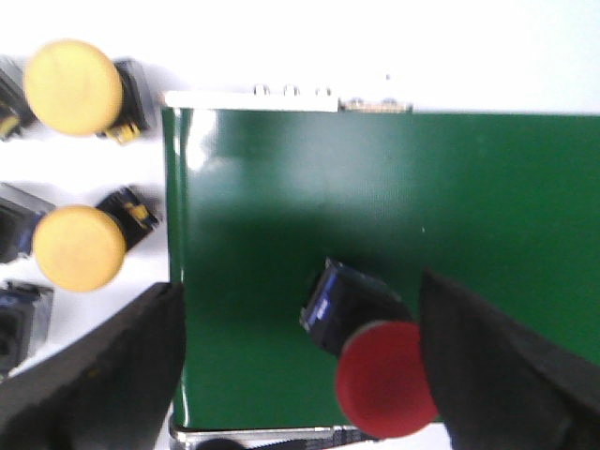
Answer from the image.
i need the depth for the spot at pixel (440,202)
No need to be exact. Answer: approximately 22 centimeters
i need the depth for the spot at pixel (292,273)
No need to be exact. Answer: approximately 22 centimeters
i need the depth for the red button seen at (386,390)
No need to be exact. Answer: approximately 14 centimeters
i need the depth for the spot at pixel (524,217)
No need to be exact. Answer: approximately 22 centimeters
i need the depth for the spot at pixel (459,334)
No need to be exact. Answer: approximately 10 centimeters
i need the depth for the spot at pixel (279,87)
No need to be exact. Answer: approximately 27 centimeters
